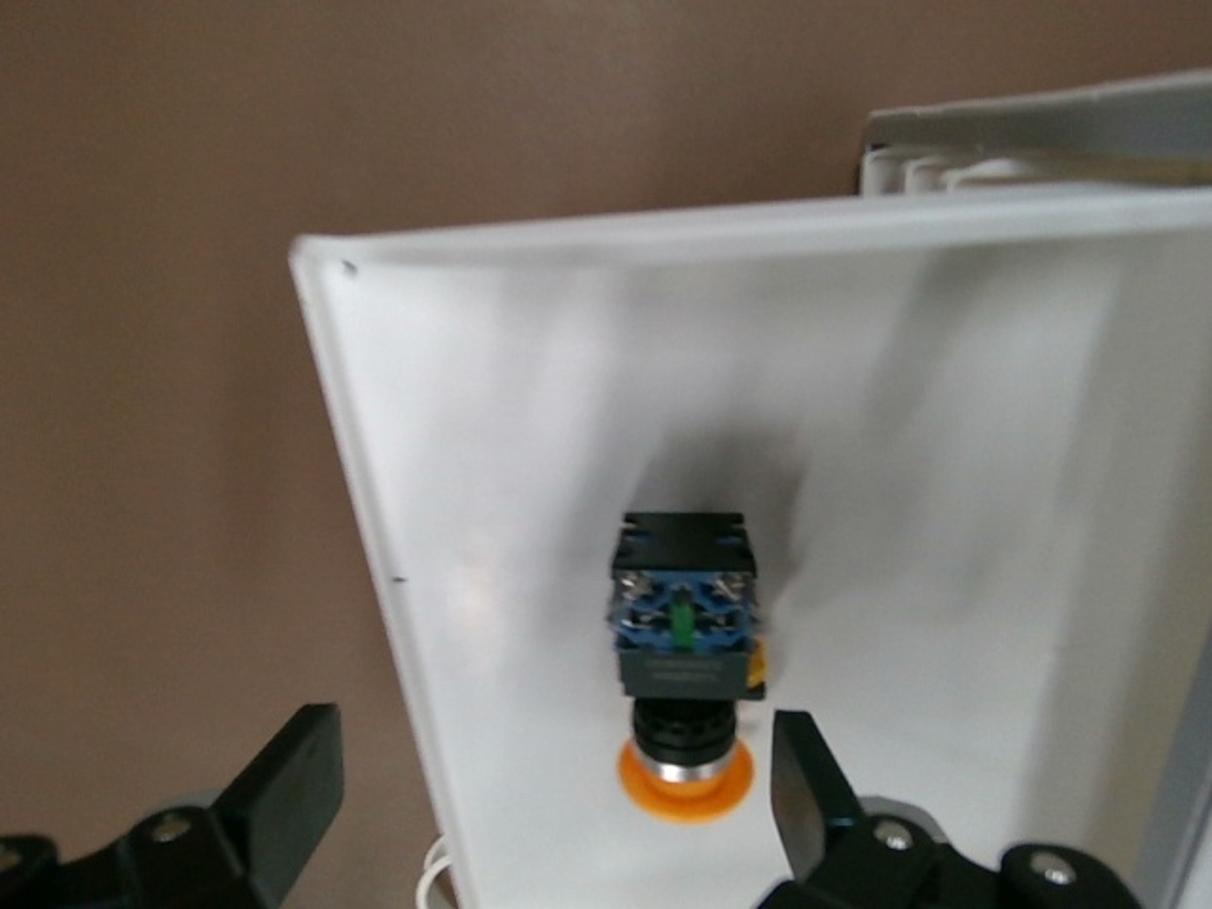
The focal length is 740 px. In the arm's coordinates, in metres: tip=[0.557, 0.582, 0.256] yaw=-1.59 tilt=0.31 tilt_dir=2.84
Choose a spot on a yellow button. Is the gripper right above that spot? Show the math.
Yellow button: pixel (688, 642)
Where the gripper would land: (591, 569)
Offset right in the image: about 0.029 m
Offset up in the image: about 0.002 m
Image right, in the arm's axes = (cos(yaw), sin(yaw)) = (cos(-1.59), sin(-1.59)) = (-0.019, -1.000)
Image up, in the arm's axes = (-sin(yaw), cos(yaw)) = (1.000, -0.019)
Move = offset right * image right + offset up * image up = 0.029 * (-0.019, -1.000) + 0.002 * (1.000, -0.019) = (0.001, -0.029) m
Goal = tip + move = (0.557, 0.582) + (0.001, -0.029) = (0.558, 0.553) m
Length of the move = sqrt(0.001^2 + (-0.029)^2) = 0.029 m
Lined up (within 0.02 m)? 0.029 >= 0.02, so no
